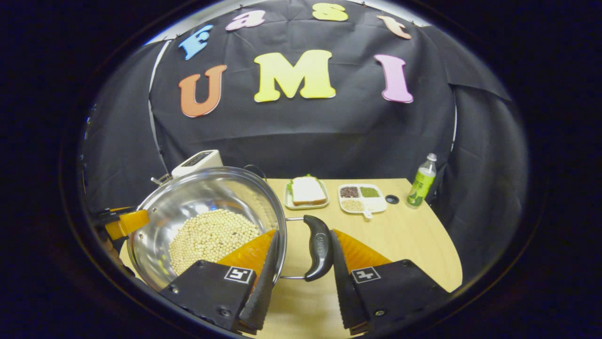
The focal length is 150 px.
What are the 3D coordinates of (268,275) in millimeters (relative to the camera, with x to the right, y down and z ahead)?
(-21, 72, 71)

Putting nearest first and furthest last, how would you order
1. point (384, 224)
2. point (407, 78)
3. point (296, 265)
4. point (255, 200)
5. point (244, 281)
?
point (244, 281) < point (255, 200) < point (296, 265) < point (384, 224) < point (407, 78)

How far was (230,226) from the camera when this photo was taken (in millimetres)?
197

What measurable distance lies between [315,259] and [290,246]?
0.265 meters

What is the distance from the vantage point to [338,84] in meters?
0.538

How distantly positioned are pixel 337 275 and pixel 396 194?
1.747 feet

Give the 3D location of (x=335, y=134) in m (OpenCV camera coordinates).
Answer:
(0.147, -0.190, 0.635)

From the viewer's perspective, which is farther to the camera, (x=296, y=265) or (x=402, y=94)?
(x=402, y=94)

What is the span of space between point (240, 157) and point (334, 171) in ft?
1.533

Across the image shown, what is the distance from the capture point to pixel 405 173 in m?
0.692

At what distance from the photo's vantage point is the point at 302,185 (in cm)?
51.6

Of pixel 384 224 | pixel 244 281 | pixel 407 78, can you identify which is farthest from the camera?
pixel 407 78

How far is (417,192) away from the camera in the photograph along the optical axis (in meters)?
0.371

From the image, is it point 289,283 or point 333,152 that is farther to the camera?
point 333,152

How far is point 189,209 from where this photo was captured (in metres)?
0.211

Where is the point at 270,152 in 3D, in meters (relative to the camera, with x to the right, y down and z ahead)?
(-0.148, -0.110, 0.689)

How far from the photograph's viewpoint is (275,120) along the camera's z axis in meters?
0.626

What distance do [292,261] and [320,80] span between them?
73.5 cm

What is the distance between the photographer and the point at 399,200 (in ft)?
1.474

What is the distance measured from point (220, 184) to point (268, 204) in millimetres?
103

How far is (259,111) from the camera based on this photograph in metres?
0.606

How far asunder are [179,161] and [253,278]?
0.888 meters

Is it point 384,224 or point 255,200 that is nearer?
point 255,200
